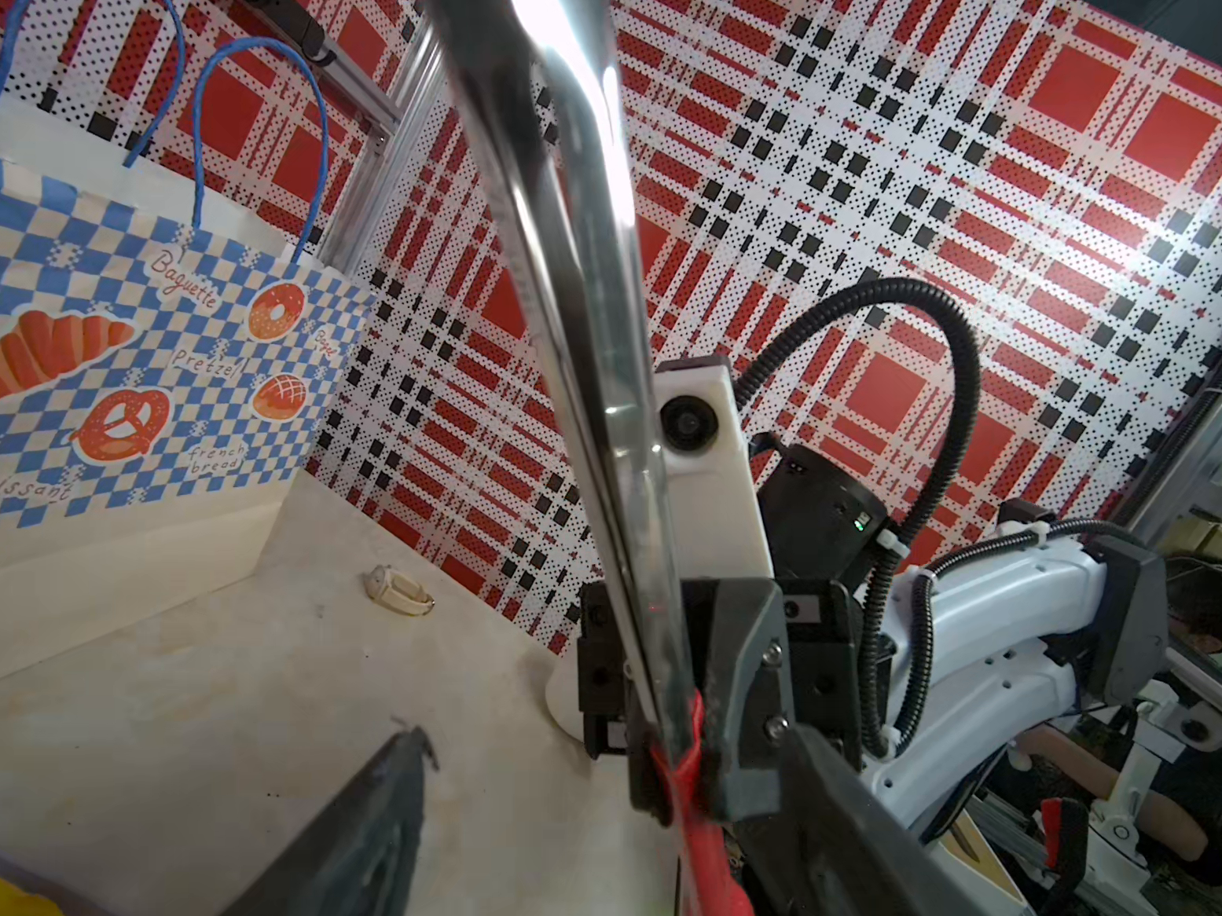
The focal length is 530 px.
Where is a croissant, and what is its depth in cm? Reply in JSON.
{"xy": [49, 347], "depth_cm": 24.2}
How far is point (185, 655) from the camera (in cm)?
38.8
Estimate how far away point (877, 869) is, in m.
0.065
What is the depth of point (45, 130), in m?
0.318
